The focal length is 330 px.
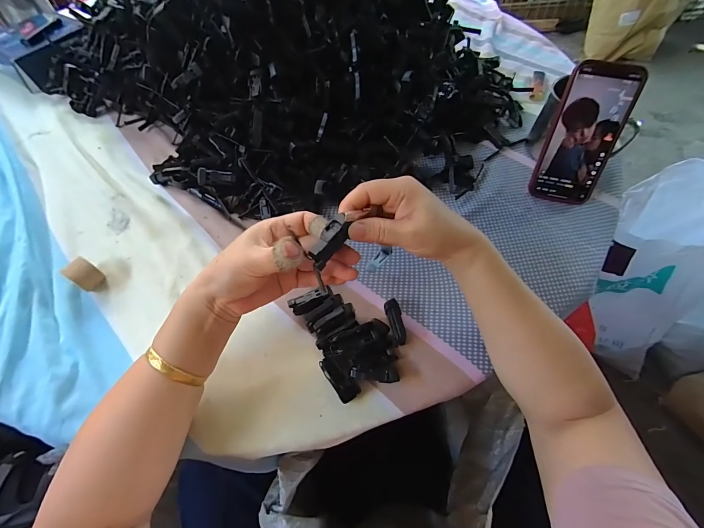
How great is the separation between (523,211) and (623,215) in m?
0.51

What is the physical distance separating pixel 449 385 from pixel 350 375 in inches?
3.86

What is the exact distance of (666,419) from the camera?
101.2 centimetres

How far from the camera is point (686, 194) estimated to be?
0.77 meters

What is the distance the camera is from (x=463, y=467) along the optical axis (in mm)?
504

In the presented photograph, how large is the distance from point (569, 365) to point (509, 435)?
0.724ft

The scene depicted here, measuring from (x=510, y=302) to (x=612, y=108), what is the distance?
0.29 meters

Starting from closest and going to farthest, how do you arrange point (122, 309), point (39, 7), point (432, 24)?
1. point (122, 309)
2. point (432, 24)
3. point (39, 7)

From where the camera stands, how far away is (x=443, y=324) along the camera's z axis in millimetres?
357

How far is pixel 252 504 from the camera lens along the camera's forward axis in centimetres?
46.2

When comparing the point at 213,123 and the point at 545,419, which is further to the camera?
the point at 213,123

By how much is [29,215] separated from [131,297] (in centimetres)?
20.7

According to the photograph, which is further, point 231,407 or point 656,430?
point 656,430

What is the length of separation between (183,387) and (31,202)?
1.270ft

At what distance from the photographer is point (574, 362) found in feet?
0.95

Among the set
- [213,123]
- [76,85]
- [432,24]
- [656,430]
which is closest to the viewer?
[213,123]

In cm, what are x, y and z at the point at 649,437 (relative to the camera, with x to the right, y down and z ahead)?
(91.9, 53.4, 102.5)

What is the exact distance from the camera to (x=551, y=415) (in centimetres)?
29.9

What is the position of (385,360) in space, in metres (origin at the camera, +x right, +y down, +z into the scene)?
(0.032, 0.092, 0.318)

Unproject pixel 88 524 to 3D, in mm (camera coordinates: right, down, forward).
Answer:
(-187, 185, 236)

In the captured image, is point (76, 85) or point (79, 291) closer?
point (79, 291)

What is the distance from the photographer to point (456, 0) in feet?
2.68

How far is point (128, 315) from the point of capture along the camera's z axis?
0.36 metres
